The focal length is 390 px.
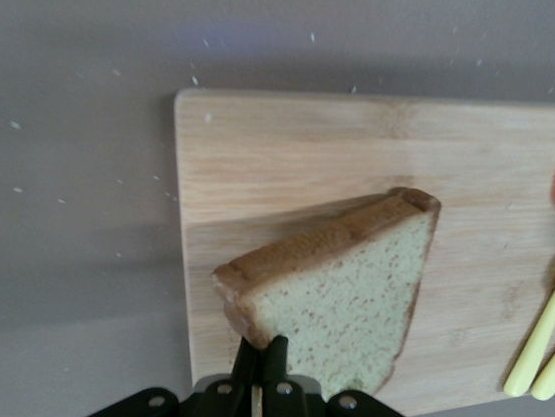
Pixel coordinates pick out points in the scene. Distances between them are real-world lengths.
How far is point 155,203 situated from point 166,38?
0.074 metres

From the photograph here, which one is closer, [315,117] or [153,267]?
[315,117]

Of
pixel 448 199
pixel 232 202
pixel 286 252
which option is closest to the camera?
pixel 286 252

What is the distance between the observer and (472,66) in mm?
189

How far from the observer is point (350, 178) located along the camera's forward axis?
18.7 centimetres

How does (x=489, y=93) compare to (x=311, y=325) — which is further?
(x=489, y=93)

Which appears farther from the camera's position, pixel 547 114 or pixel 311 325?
pixel 547 114

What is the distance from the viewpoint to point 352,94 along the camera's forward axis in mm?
182

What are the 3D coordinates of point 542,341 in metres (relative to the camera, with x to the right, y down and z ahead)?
(0.195, 0.098, 0.271)

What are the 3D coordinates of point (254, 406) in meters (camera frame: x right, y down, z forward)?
(-0.008, 0.070, 0.134)

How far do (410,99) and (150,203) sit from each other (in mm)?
133

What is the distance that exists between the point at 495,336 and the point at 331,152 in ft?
0.644

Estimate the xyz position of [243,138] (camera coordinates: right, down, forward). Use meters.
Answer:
(-0.015, -0.030, 0.169)

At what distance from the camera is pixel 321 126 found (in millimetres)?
173

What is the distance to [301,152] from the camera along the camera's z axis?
0.177 meters

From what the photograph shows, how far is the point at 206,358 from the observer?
0.730 ft

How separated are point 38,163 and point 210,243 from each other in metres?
0.083

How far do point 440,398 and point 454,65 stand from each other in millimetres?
244

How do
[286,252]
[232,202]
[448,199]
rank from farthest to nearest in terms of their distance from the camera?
[448,199] → [232,202] → [286,252]

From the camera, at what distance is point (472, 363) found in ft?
0.903

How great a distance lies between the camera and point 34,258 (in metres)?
0.191

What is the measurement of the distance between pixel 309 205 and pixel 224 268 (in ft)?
0.189

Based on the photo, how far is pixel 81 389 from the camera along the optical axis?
0.763ft
